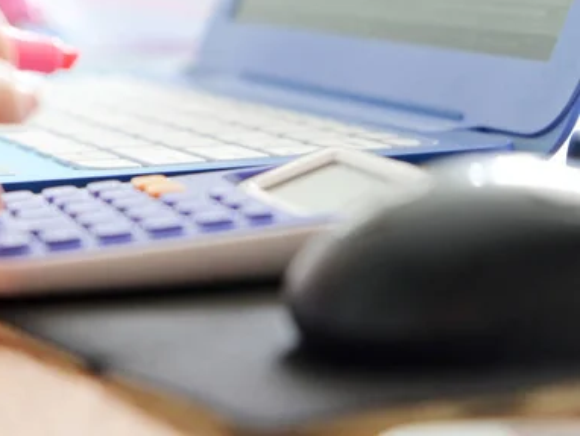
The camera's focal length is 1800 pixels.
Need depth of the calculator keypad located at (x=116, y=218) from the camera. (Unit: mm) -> about 461 millimeters
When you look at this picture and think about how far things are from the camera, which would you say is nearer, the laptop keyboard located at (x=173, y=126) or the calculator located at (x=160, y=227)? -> the calculator
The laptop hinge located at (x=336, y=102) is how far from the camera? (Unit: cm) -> about 67.5 centimeters
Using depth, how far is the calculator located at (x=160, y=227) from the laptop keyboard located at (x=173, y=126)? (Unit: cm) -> about 16.7 centimeters
